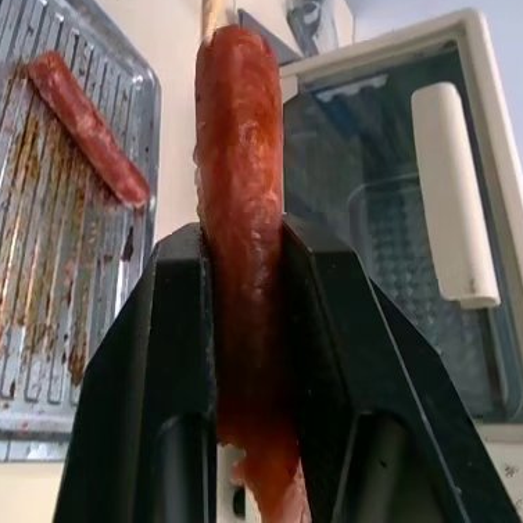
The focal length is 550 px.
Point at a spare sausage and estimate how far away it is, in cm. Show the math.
Position in the image: (89, 129)
Edges: (73, 142), (104, 121)
Apparent size = sqrt((104 - 73)^2 + (142 - 121)^2) = 37 px
Real size ≈ 1.8 cm
Distance from the camera = focal length * real size / apparent size = 550 * 1.8 / 37 = 26.8 cm
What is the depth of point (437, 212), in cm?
28.8
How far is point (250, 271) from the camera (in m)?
0.079
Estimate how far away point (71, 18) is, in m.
0.279
